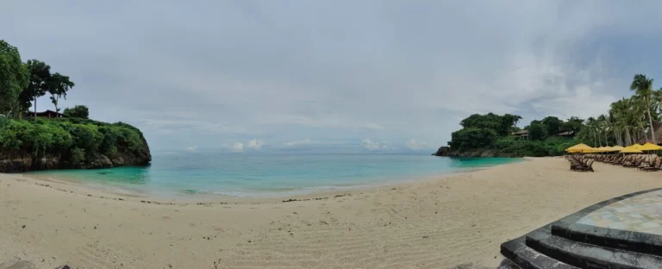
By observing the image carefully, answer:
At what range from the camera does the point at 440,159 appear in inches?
2628

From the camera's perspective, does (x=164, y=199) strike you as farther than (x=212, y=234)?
Yes

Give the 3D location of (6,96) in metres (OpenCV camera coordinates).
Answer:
(-26.46, -3.06, 23.50)

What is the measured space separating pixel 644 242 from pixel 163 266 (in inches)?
256

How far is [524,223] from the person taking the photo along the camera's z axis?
627 centimetres

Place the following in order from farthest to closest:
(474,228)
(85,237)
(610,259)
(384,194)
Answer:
(384,194) > (474,228) > (85,237) > (610,259)

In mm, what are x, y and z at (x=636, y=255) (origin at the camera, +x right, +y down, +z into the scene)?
(3704, 1468, 3494)

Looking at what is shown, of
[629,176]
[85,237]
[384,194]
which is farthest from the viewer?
[629,176]

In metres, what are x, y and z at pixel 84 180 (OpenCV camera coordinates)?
(-16.57, 3.10, 19.41)

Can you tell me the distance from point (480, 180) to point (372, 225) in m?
9.40

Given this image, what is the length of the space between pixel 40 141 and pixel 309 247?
35324 mm

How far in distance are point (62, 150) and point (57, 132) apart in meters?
2.75

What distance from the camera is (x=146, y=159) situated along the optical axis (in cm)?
4766

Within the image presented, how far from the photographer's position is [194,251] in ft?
16.3

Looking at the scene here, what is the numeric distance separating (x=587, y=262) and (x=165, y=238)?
6.58 meters

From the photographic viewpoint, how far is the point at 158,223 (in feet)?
20.9

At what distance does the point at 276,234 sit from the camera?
234 inches

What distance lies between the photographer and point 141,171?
32.1 meters

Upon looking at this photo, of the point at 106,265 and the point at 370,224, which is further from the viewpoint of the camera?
the point at 370,224

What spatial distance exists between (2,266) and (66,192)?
920 cm

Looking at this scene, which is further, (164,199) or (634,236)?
(164,199)

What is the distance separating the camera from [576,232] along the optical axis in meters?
4.08

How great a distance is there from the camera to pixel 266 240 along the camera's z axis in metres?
5.62
